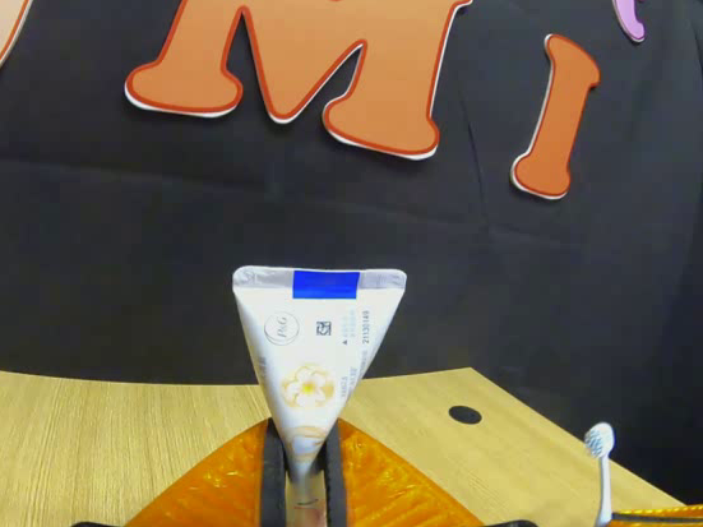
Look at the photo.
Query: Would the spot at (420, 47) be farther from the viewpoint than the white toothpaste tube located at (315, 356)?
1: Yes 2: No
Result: 1
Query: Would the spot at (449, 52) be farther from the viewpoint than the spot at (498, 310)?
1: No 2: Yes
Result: 1
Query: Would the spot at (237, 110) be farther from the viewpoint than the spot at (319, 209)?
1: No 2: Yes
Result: 1
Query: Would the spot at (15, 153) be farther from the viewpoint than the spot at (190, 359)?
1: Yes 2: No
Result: 2
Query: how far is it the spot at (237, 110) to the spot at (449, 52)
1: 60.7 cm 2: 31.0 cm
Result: 2
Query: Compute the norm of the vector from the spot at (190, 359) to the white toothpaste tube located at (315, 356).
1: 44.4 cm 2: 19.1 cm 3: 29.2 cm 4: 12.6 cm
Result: 1
